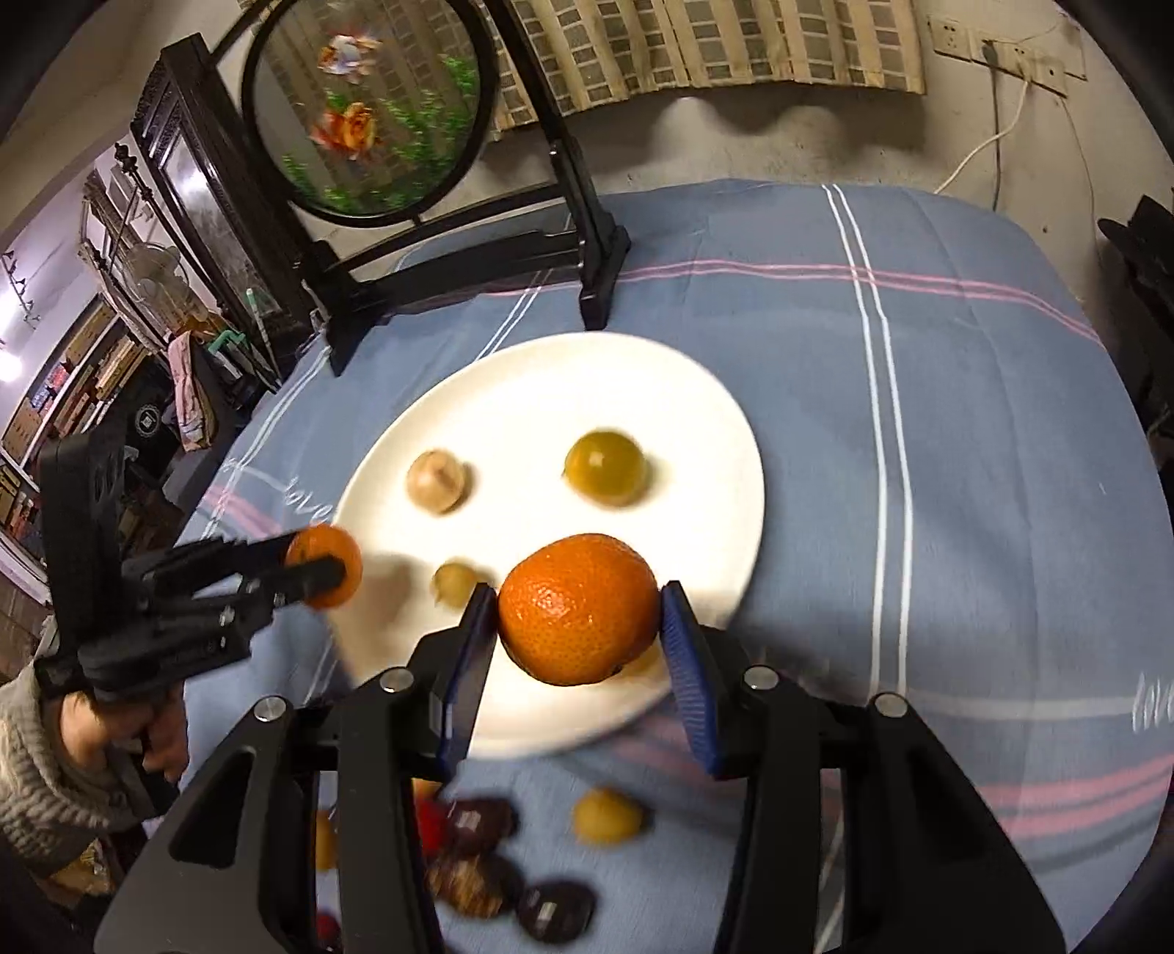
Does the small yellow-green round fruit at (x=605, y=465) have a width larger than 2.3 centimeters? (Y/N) Y
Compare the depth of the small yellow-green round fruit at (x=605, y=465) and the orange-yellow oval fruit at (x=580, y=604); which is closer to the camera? The orange-yellow oval fruit is nearer the lens.
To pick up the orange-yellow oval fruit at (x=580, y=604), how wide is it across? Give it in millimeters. Close to 42 millimeters.
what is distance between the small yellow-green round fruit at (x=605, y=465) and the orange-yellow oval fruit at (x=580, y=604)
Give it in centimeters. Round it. Looks like 12 centimeters.
